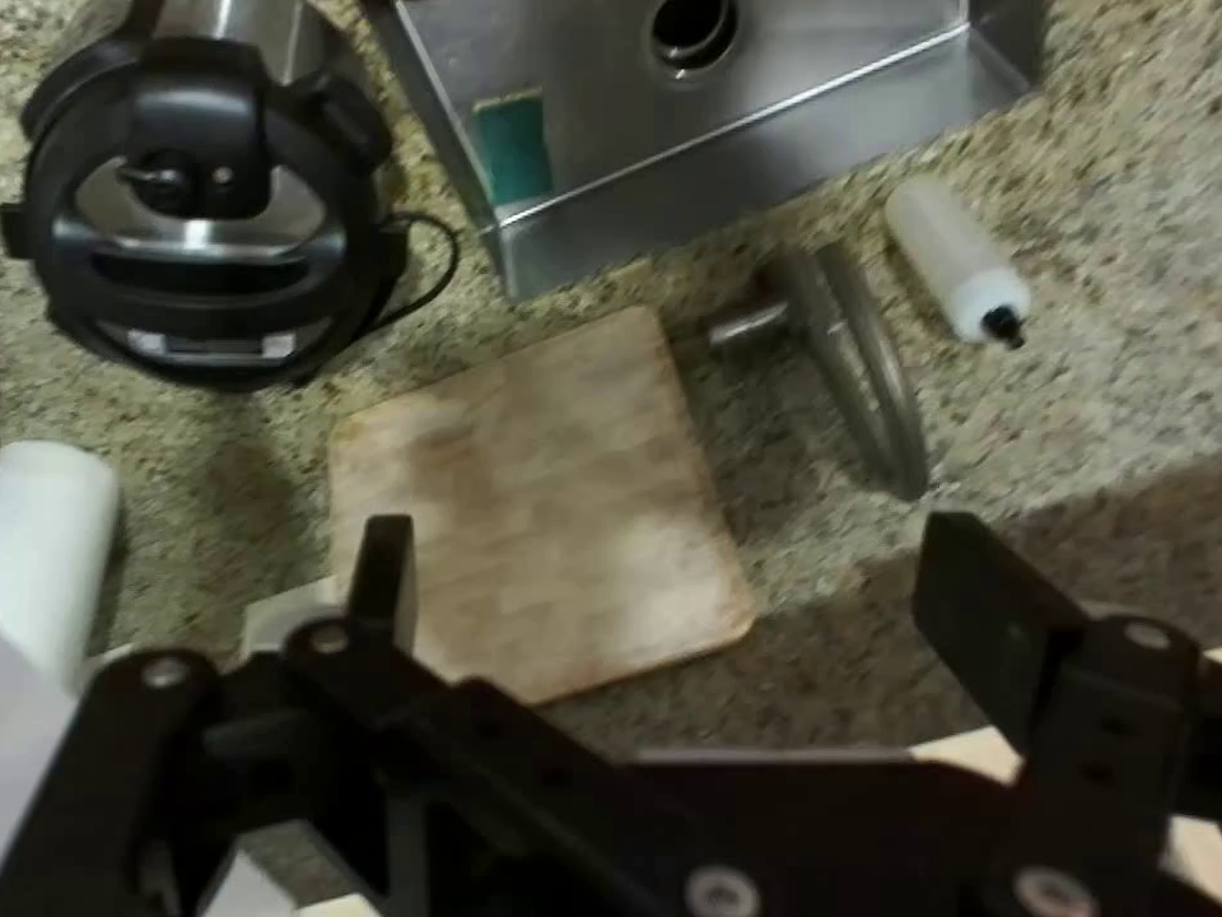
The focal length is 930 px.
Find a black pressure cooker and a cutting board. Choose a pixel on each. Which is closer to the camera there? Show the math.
Black pressure cooker: pixel (197, 215), depth ≈ 56.3 cm
Cutting board: pixel (531, 483), depth ≈ 91.1 cm
Depths: 56.3 < 91.1
Answer: black pressure cooker
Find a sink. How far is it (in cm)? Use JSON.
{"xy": [643, 215], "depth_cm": 98.1}
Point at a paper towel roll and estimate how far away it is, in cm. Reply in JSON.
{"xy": [40, 529], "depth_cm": 96.7}
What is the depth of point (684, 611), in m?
0.78
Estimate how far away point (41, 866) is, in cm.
8.0
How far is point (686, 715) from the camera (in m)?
0.77
